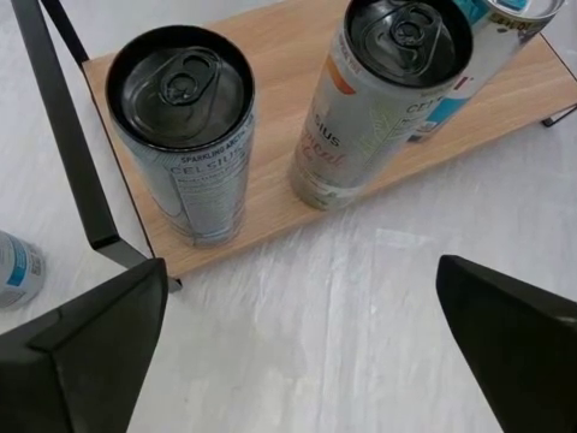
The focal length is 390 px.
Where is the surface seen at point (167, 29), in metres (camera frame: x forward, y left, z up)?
(0.147, 0.046, 0.071)

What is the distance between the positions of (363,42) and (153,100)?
8.7 cm

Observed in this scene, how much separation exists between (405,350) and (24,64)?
0.421 meters

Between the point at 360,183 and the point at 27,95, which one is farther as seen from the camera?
the point at 27,95

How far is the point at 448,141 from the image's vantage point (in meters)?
0.329

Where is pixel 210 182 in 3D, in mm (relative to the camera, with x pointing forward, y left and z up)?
(161, 32, 14)

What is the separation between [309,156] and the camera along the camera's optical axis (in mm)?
248

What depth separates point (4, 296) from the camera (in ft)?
0.833

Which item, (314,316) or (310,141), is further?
(314,316)

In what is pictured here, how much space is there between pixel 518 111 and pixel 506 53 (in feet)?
0.467

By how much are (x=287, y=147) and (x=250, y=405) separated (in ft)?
0.645

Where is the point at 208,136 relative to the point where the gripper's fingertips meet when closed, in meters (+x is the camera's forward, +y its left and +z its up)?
(0.033, 0.033, 0.048)

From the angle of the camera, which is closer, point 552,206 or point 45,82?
point 45,82

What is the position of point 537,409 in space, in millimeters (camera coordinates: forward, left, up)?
(79, -48, -38)

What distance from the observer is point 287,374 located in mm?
300

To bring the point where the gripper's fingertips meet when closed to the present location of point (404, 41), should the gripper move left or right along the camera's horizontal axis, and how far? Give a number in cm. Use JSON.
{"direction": "right", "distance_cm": 4.3}

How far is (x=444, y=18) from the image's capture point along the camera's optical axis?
169mm

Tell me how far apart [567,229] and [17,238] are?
18.23 inches

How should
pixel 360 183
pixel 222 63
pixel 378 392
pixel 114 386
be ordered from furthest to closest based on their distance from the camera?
1. pixel 378 392
2. pixel 360 183
3. pixel 222 63
4. pixel 114 386

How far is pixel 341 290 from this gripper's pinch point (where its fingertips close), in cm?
22.4

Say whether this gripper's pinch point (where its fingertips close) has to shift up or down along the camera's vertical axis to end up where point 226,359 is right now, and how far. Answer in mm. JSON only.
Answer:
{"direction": "down", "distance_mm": 89}

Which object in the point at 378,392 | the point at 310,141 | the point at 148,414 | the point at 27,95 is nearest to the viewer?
the point at 310,141

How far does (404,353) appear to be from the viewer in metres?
0.318

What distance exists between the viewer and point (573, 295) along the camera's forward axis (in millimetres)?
352

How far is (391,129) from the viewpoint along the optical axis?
0.186m

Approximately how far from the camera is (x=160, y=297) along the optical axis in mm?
98

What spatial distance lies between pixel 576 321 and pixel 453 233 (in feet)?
0.966
